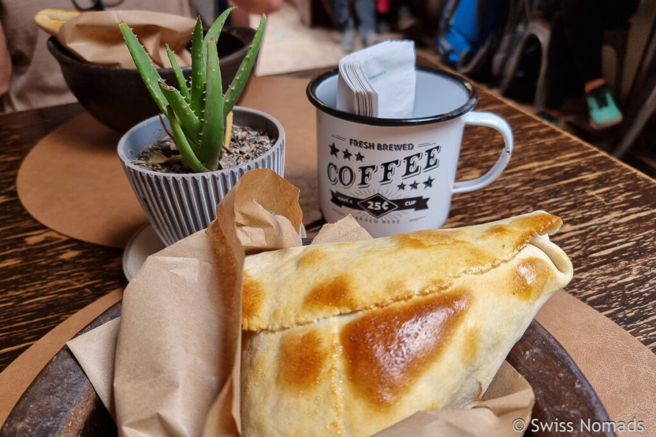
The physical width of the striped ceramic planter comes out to 9.0 centimetres.
